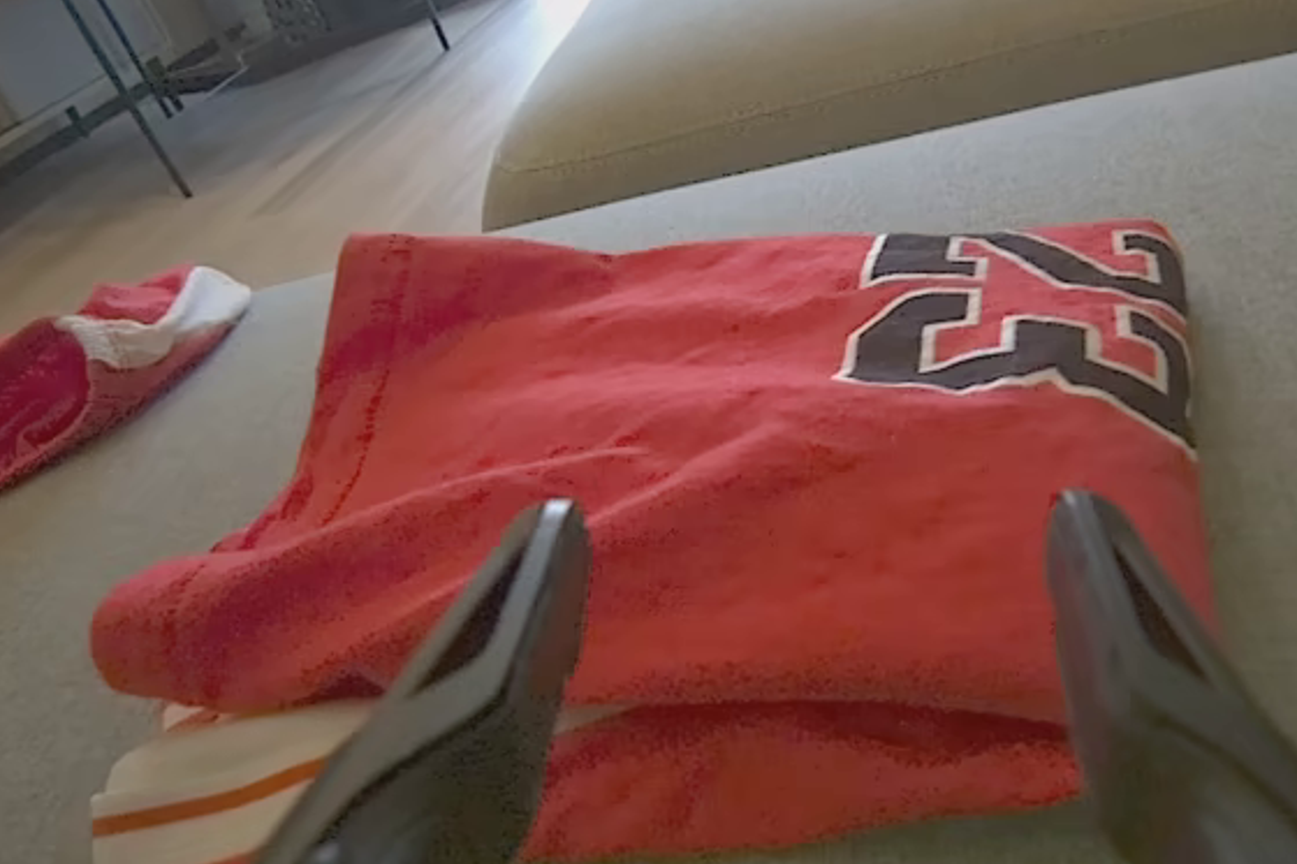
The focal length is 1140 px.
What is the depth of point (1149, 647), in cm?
8.6
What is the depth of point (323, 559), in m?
0.221
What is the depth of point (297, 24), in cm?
290.6
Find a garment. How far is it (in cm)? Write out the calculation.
Location: (811, 408)
Opposite edges: (101, 611), (1192, 450)
Size in pixels = sqrt((1192 - 101)**2 + (611 - 450)**2) = 1103 px
Actual size ~ 20.9 cm
Depth = focal length * actual size / size in pixels = 1140 * 20.9 / 1103 = 21.6 cm
